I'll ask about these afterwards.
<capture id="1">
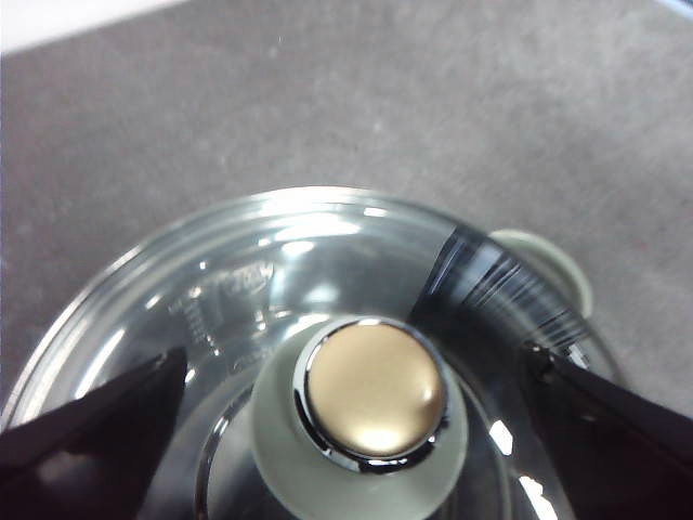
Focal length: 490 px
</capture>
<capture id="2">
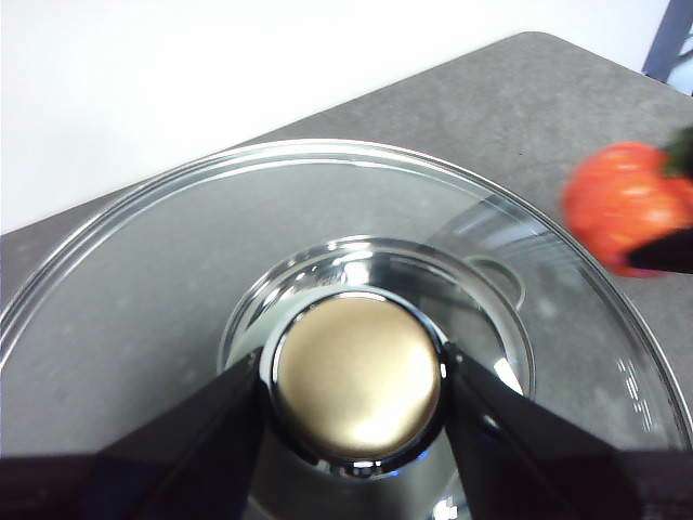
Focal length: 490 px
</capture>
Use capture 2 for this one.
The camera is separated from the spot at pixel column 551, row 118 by 82.4 centimeters.
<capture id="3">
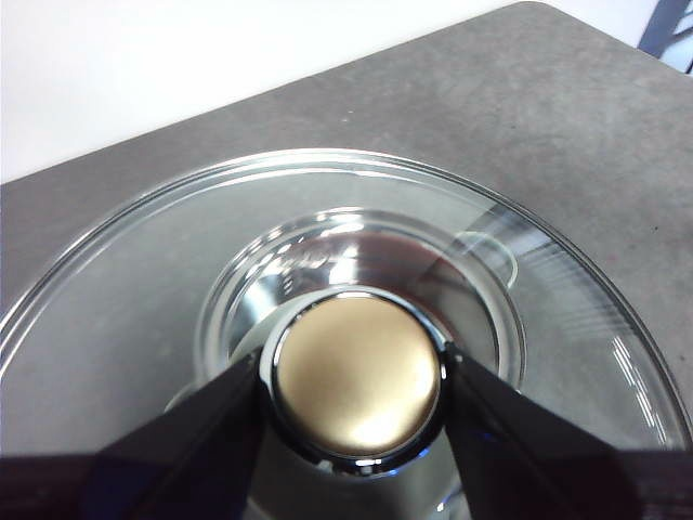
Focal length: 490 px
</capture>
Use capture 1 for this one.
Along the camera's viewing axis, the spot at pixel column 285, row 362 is 16.4 centimeters out.
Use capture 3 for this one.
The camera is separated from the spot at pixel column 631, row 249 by 60.4 centimeters.
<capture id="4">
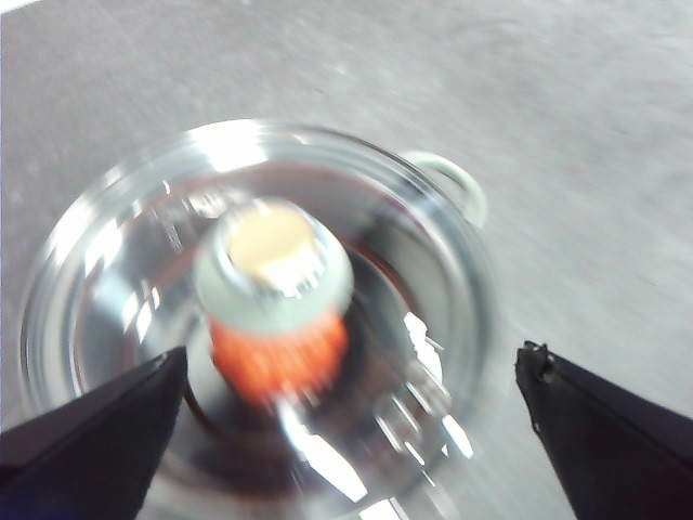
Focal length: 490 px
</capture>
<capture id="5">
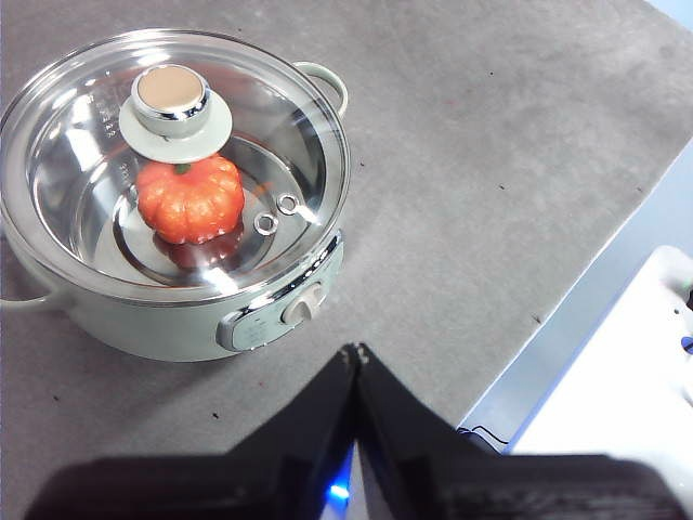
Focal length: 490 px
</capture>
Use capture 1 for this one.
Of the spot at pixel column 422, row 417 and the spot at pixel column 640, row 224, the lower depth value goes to the spot at pixel column 422, row 417.
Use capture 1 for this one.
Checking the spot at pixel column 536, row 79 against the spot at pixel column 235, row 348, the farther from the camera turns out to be the spot at pixel column 536, row 79.
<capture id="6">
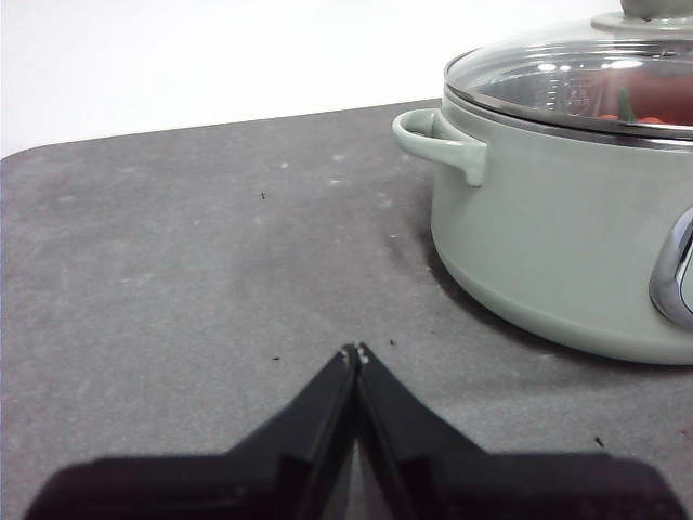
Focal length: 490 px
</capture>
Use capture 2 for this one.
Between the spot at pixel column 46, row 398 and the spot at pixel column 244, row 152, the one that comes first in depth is the spot at pixel column 244, row 152.
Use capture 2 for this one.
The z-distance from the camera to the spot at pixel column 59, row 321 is 57.5 centimeters.
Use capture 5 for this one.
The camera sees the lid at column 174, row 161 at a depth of 32.0 centimeters.
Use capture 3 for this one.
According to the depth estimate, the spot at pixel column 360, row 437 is 9.2 centimeters from the camera.
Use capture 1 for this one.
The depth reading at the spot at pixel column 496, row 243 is 25.9 centimeters.
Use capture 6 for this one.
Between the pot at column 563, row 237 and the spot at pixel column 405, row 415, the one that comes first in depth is the spot at pixel column 405, row 415.
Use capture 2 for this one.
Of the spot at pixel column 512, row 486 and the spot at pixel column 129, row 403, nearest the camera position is the spot at pixel column 512, row 486.
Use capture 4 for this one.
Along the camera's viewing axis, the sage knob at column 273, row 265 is 21.3 centimeters out.
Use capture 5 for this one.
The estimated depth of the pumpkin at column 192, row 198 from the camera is 34.9 centimeters.
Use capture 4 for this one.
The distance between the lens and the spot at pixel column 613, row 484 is 9.5 centimeters.
